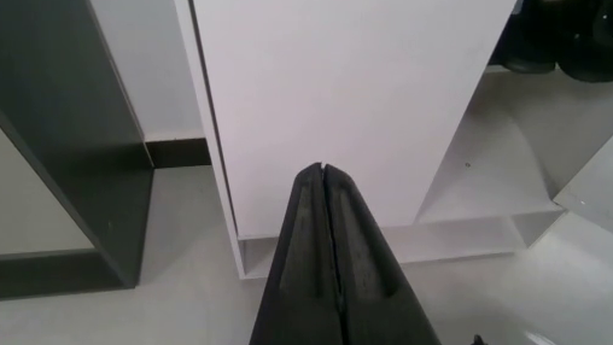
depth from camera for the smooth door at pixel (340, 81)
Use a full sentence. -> In camera coordinates, the smooth door at pixel (340, 81) has a depth of 384 mm.
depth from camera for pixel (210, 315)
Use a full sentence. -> In camera coordinates, pixel (210, 315) has a depth of 635 mm.
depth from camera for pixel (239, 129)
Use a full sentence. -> In camera coordinates, pixel (239, 129) has a depth of 410 mm.
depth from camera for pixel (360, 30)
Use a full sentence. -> In camera coordinates, pixel (360, 30) has a depth of 347 mm.
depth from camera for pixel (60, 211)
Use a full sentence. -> In camera coordinates, pixel (60, 211) has a depth of 460 mm.
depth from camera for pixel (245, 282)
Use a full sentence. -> In camera coordinates, pixel (245, 282) has a depth of 677 mm.
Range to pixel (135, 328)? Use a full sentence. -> From the viewpoint of this photo, pixel (135, 328) is 610 mm away.
